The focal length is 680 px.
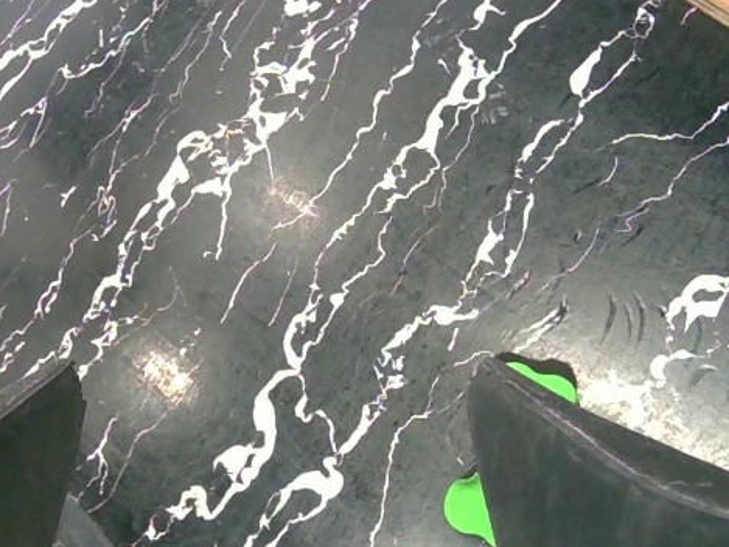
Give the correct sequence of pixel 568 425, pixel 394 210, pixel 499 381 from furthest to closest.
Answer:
pixel 394 210 > pixel 499 381 > pixel 568 425

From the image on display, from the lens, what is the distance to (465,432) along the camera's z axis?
0.310 meters

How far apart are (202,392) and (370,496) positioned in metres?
0.107

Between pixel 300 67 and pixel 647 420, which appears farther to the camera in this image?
pixel 300 67

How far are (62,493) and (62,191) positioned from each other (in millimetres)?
356

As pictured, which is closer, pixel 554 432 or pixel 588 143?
pixel 554 432

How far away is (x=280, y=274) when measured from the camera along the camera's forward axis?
365mm

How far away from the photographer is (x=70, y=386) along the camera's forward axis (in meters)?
0.132

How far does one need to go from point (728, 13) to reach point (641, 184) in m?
0.088

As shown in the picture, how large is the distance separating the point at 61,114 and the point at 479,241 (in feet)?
1.041

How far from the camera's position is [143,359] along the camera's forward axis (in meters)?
0.375

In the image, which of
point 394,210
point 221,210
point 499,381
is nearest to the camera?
point 499,381

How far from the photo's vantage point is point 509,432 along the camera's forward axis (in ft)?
0.412

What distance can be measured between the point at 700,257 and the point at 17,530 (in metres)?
0.288

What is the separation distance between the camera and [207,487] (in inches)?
13.29

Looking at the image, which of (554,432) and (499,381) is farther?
(499,381)

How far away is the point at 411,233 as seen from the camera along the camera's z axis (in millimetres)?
350

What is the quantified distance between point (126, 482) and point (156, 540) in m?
0.036

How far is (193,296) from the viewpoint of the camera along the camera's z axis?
1.241 ft

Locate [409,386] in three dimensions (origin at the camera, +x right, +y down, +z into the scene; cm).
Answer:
(2.0, 5.4, 32.4)

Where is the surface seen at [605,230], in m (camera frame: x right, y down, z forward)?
(0.108, -0.019, 0.321)

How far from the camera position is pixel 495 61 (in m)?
0.368

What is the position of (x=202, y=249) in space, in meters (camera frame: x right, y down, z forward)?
(-0.095, -0.014, 0.387)
